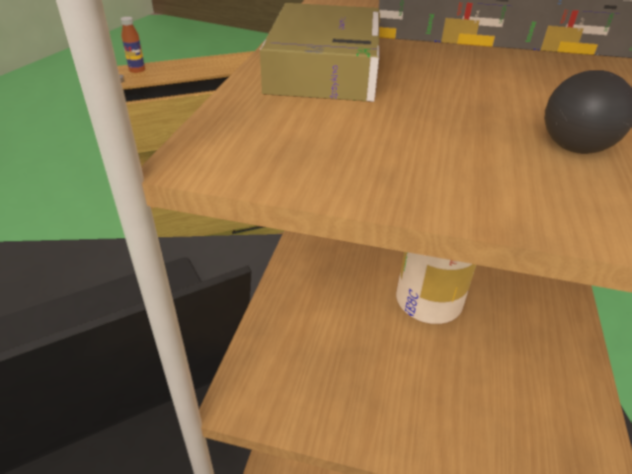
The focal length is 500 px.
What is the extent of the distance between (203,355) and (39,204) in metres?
2.04

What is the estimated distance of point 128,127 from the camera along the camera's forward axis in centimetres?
20.6

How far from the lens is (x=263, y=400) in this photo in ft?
1.24

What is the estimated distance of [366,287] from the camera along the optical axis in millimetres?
472

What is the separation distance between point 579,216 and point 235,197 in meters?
0.15

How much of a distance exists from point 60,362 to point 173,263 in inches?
14.11

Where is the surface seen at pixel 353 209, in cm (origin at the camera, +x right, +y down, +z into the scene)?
(1.6, -1.2, 21.2)

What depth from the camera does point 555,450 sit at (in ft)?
1.16

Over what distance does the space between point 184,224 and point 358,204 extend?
4.640 feet

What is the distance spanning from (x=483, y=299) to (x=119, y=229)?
1948 mm

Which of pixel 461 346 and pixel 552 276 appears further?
pixel 461 346

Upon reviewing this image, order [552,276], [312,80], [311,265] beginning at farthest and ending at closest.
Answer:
[311,265]
[312,80]
[552,276]

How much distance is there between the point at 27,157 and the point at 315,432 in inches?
106.72

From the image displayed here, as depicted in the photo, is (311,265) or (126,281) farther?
(126,281)

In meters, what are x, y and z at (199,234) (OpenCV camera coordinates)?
(-0.375, -0.008, 1.607)

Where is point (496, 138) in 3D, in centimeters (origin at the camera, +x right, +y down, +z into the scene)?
(9.5, -5.2, 26.3)

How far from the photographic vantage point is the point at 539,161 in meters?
0.25

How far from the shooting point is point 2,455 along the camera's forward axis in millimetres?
520

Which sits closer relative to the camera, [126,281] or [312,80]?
[312,80]

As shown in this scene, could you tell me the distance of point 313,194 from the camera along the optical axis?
8.68 inches

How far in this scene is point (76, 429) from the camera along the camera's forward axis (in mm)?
557

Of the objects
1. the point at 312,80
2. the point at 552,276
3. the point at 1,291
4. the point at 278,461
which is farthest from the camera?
the point at 1,291

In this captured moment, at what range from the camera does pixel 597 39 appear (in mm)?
355
